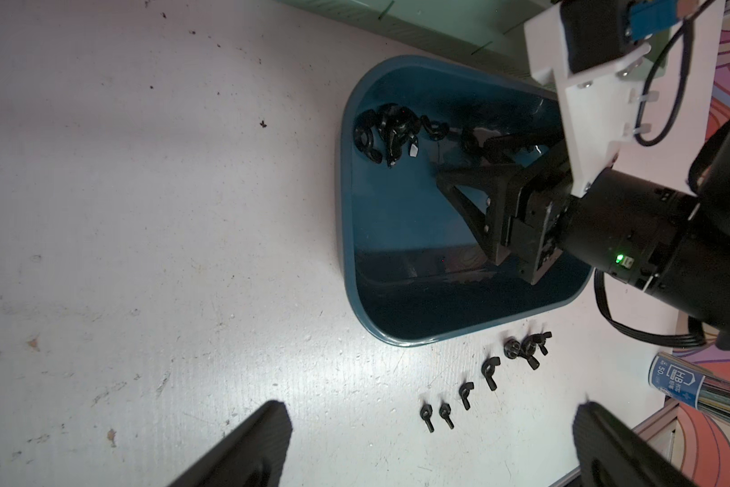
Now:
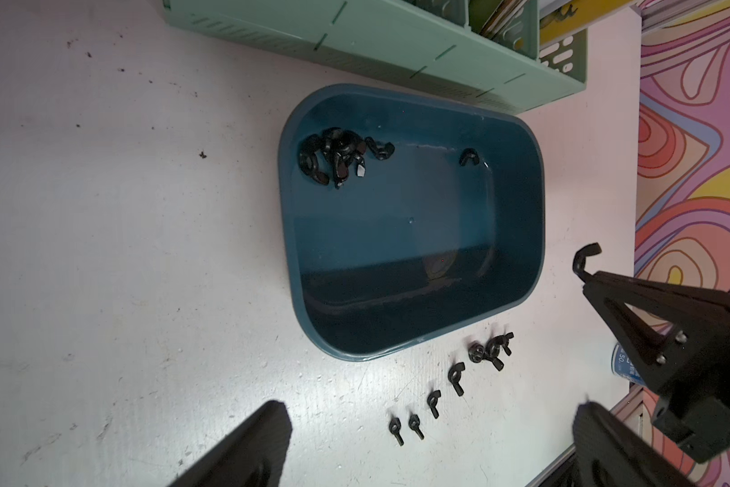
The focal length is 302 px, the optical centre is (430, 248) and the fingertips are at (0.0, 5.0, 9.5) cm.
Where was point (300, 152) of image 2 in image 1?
[356, 127]
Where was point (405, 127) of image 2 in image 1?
[461, 106]
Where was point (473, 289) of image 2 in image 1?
[515, 284]
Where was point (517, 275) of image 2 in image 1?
[563, 274]
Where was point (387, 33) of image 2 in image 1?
[458, 3]
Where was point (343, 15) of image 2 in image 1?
out of view
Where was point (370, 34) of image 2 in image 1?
[439, 3]
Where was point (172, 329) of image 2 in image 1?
[227, 295]
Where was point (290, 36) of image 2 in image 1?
[356, 2]
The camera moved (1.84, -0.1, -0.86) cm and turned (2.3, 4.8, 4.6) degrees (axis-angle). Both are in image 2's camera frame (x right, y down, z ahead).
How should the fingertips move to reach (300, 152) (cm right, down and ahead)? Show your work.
Same point in image 1: (356, 127)
Lens distortion: small
With the camera's turn undone = (356, 127) rotated by (-2.3, -4.8, -4.6) degrees = (321, 145)
Shift in x = 321 - 300 = 21 px
Pixels from centre = 321 - 430 = -109 px
Depth = (focal length * move right - pixels from centre * move ahead) / shift = (302 * 1.84 - (-109) * (-0.86)) / 21 = (555.68 - 93.74) / 21 = 461.94 / 21 = 22.0 cm
Right of the camera: about -9.5 cm
Down from the camera: about -6.6 cm
Offset = (right, down, depth) - fingertips = (-9.5, -6.6, 22.0) - (0.0, 5.0, 9.5) = (-9.5, -11.6, 12.5) cm
Would closing now pinch that exact spot? no
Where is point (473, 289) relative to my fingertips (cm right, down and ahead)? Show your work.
Same point in image 1: (515, 284)
Lens distortion: small
With the camera's turn undone = (515, 284) rotated by (-2.3, -4.8, -4.6) degrees = (492, 290)
Shift in x = 492 - 473 = 19 px
Pixels from centre = 492 - 430 = 62 px
Depth = (focal length * move right - pixels from centre * move ahead) / shift = (302 * 1.84 - 62 * (-0.86)) / 19 = (555.68 - (-53.32)) / 19 = 609 / 19 = 32.1 cm
Right of the camera: about 4.6 cm
Down from the camera: about 4.1 cm
Offset = (right, down, depth) - fingertips = (4.6, 4.1, 32.1) - (0.0, 5.0, 9.5) = (4.6, -0.9, 22.6) cm
Would closing now pinch that exact spot? no
